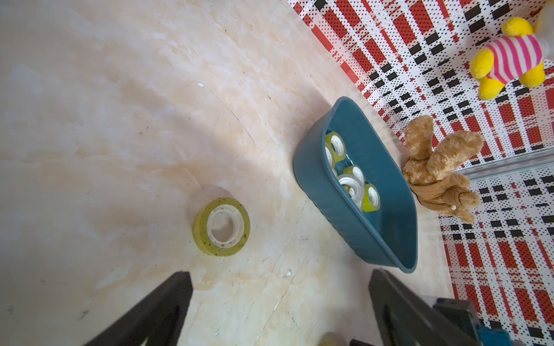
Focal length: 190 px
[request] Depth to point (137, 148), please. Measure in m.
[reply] approx. 0.160 metres
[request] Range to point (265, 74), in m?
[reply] approx. 0.292 metres
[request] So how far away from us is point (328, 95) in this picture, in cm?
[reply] approx. 40.6 centimetres
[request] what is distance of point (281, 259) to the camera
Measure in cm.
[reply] approx. 22.1 centimetres
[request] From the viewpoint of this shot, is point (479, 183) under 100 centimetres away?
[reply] yes
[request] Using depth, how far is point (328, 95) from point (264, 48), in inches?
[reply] approx. 6.5 inches
